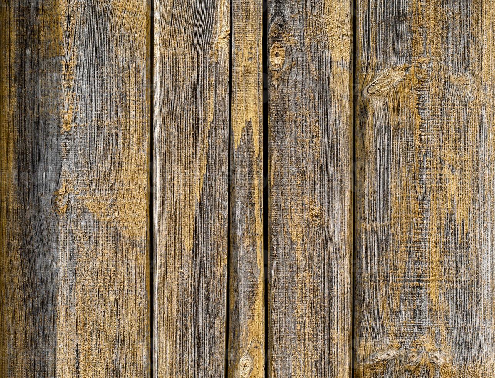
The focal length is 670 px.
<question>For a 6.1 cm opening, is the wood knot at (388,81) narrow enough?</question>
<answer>Yep.</answer>
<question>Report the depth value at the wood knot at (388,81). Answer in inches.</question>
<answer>Around 38.5 in.</answer>
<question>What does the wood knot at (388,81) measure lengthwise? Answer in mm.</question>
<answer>Around 73 mm.</answer>
